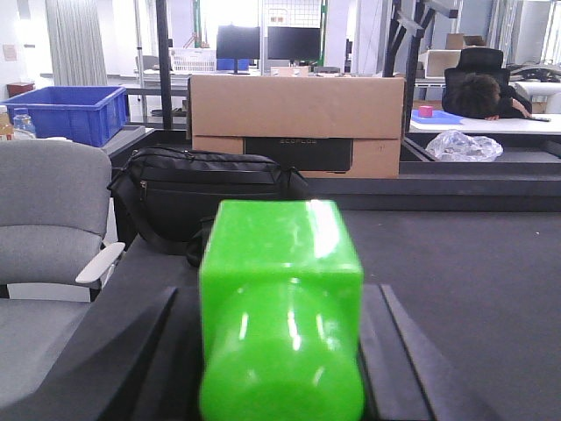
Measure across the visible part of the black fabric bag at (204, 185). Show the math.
Actual span ≈ 25.9 cm
Edge pixels: (135, 227), (255, 155)
Apparent span = √((255 - 135)² + (227 - 155)²) = 140 px
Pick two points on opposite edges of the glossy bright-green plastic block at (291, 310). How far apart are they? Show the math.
Actual span ≈ 3.0 cm
Edge pixels: (202, 310), (358, 310)
Apparent span = 358 - 202 = 156 px
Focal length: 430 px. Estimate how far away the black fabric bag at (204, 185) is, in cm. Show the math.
Distance = focal length × actual span / apparent span = 430 × 25.9 / 140 = 79.5 cm
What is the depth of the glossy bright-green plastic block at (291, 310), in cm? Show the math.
Distance = focal length × actual span / apparent span = 430 × 3.0 / 156 = 8.3 cm
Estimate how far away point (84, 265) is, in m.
1.14
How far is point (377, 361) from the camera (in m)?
0.10
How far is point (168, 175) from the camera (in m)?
0.78
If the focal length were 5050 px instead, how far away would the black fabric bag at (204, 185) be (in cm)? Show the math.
Distance = focal length × actual span / apparent span = 5050 × 25.9 / 140 = 934.2 cm
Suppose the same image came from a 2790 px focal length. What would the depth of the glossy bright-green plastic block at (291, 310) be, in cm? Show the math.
Distance = focal length × actual span / apparent span = 2790 × 3.0 / 156 = 53.7 cm
